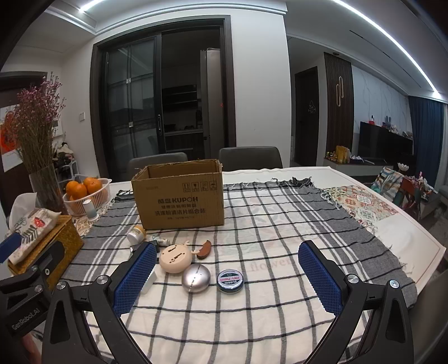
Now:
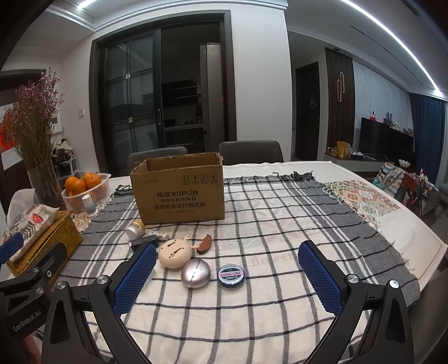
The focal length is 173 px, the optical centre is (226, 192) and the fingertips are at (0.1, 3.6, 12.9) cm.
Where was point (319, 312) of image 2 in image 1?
[316, 315]
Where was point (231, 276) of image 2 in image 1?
[231, 280]
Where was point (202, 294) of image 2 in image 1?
[202, 298]
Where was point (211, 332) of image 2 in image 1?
[210, 335]
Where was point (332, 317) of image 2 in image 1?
[330, 320]
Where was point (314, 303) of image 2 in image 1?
[311, 306]
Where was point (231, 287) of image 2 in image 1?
[230, 291]
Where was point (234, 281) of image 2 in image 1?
[233, 285]
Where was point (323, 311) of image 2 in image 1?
[322, 312]
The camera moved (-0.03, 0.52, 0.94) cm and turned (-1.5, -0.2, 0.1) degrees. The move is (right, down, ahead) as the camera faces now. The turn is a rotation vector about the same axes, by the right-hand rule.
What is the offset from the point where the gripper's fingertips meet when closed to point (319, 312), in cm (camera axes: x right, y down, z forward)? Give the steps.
Match in image 1: (316, 315)
Lens distortion: too large to triangulate
Depth by eye ≈ 20.0 cm
Right of the camera ≈ 15.0 cm
Down from the camera ≈ 19.3 cm
Offset = (right, down, depth) - fingertips = (15.0, 19.3, 20.0) - (0.1, 3.6, 12.9) = (14.9, 15.7, 7.1) cm
Between the fingers? no
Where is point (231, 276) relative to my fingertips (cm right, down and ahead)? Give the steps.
Match in image 1: (231, 280)
Lens distortion: small
Corrected for the turn = (231, 280) rotated by (1.5, 0.2, -0.1) degrees = (232, 274)
Parallax in y = 274 - 276 = -2 px, too small to triangulate
Depth by eye ≈ 27.2 cm
Right of the camera ≈ 0.9 cm
Down from the camera ≈ 14.3 cm
Offset = (right, down, depth) - fingertips = (0.9, 14.3, 27.2) - (0.1, 3.6, 12.9) = (0.8, 10.7, 14.3) cm
Between the fingers? no
